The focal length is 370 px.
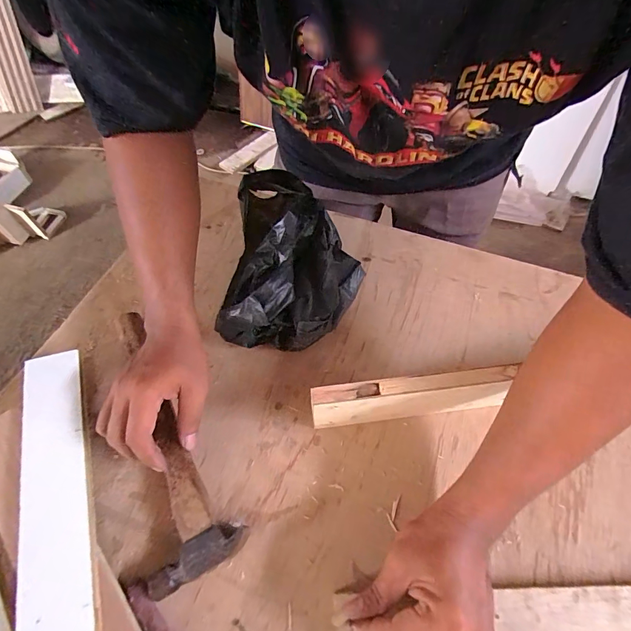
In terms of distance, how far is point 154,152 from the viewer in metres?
0.389

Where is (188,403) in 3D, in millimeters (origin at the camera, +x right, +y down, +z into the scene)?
(-126, 87, 371)

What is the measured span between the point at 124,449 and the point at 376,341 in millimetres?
302

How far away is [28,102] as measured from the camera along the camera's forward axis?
181.1 cm

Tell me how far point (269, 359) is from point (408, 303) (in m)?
0.203

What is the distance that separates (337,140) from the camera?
385 mm

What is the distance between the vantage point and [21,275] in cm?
150.5

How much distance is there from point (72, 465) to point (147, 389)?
0.111 m

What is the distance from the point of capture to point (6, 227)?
1438 mm

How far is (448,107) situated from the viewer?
0.905 feet

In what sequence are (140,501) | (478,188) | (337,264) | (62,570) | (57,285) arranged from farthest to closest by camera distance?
(57,285) > (478,188) > (337,264) > (140,501) > (62,570)

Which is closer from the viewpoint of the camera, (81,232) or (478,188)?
(478,188)

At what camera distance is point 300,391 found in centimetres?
44.4

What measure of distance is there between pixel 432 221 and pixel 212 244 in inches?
14.47

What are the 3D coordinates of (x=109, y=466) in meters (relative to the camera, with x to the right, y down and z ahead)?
(-0.218, 0.160, 0.394)

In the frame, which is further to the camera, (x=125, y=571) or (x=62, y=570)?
(x=125, y=571)

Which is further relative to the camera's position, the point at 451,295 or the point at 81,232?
the point at 81,232

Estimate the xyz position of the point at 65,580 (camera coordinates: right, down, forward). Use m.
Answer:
(-0.206, 0.219, 0.307)

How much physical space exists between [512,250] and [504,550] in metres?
1.503

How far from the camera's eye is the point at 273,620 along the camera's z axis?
32.9cm

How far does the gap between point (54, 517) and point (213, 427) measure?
0.157 metres

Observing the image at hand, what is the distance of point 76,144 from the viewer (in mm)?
1894

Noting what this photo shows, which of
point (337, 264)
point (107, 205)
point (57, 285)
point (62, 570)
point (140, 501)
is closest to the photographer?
point (62, 570)
